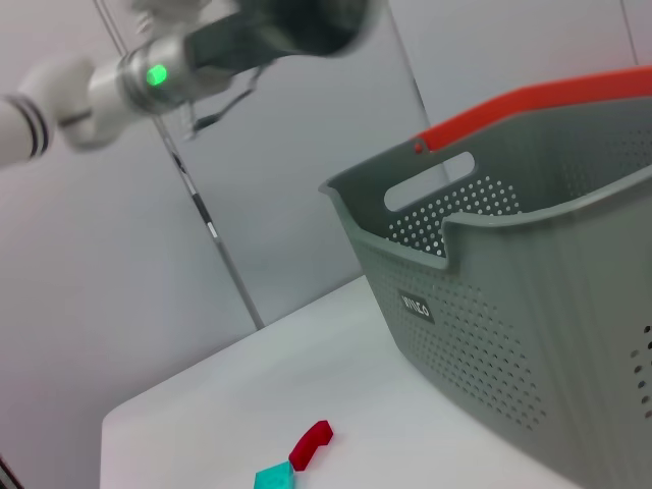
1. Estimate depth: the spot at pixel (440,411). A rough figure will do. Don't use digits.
twenty-one inches
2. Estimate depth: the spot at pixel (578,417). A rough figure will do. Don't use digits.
fourteen inches
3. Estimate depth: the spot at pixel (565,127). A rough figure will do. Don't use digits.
twenty-four inches
